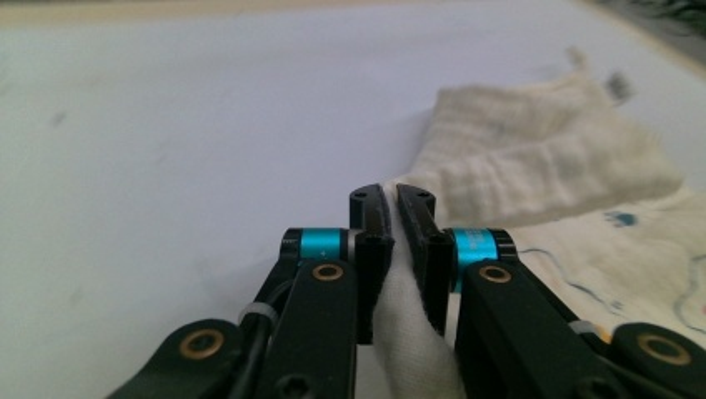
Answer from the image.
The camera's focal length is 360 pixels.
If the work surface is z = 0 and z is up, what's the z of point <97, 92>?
It's 0.0 centimetres up.
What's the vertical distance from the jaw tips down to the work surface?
I'd estimate 5.0 centimetres.
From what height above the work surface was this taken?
The camera is at 14.0 centimetres.
